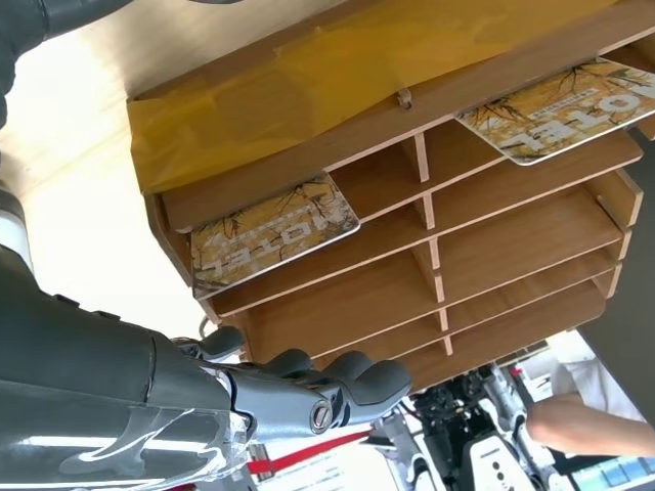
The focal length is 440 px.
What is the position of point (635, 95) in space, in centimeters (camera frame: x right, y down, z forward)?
(9.7, -4.8, 14.7)

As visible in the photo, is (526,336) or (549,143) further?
(526,336)

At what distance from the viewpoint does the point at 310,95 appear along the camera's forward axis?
179 millimetres

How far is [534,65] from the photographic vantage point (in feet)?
0.558

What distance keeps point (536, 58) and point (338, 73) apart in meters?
0.075

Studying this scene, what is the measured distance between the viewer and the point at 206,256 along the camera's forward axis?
149 millimetres

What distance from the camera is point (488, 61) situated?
0.175 meters

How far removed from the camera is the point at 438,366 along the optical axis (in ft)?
0.902

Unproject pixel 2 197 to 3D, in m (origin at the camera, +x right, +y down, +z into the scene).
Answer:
(-0.153, -0.023, 0.196)

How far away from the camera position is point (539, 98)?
0.162 meters

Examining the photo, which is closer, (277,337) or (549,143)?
(549,143)

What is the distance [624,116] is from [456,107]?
5.2 centimetres

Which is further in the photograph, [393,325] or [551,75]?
[393,325]

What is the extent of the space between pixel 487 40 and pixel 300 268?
120 millimetres

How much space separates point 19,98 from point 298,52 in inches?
4.59

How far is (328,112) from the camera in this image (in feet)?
0.573

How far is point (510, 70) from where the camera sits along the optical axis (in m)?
0.171

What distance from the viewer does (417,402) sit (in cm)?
211.1

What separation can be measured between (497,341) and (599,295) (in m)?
0.067

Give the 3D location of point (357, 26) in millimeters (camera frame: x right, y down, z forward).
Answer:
(13, -94, 191)
